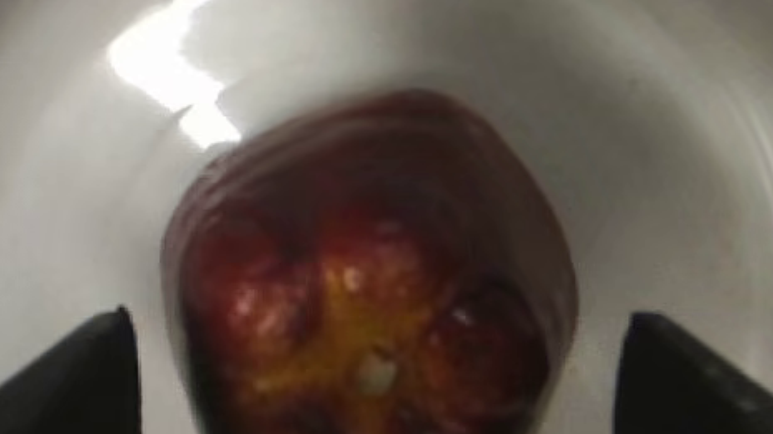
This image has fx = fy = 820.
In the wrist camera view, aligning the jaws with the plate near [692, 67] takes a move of 65 millimeters right and 30 millimeters up.
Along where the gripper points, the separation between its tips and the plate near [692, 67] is 62 millimeters.
